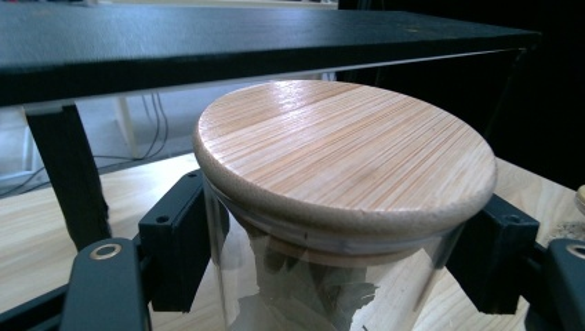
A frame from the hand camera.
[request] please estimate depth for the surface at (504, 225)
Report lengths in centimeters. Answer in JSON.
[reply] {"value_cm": 6.7}
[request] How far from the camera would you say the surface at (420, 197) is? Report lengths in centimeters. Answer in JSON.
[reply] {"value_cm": 5.2}
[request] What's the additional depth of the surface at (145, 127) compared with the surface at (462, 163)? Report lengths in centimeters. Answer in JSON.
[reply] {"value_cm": 172.2}
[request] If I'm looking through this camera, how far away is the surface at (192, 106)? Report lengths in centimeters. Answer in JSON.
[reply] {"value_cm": 210.6}
